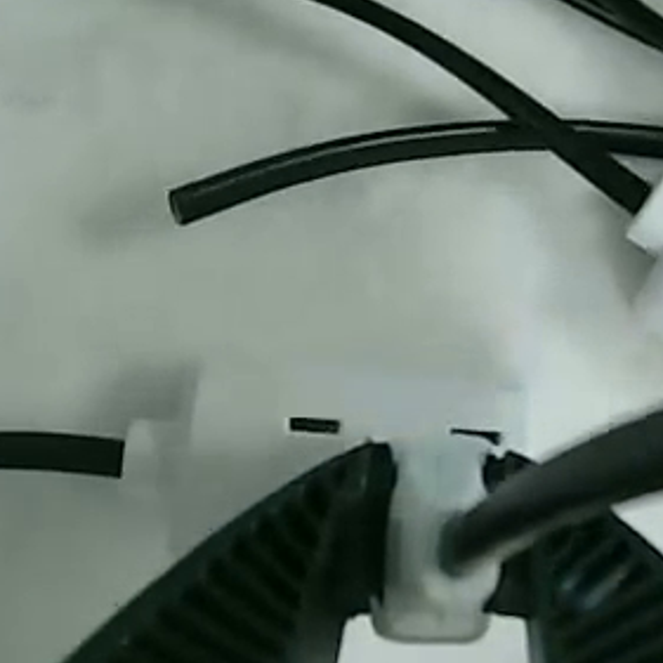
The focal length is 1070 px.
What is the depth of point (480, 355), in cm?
16.3
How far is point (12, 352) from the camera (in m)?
0.154
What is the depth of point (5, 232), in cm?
15.6
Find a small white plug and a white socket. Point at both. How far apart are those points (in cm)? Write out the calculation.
Small white plug: pixel (430, 569), depth ≈ 11.8 cm
White socket: pixel (331, 421), depth ≈ 14.5 cm
Gap across the image ≈ 2.0 cm
Depth gap = 14.5 − 11.8 = 2.7 cm
Total distance = √(gap across the image² + depth gap²) = √(2.0² + 2.7²) = 3.4 cm
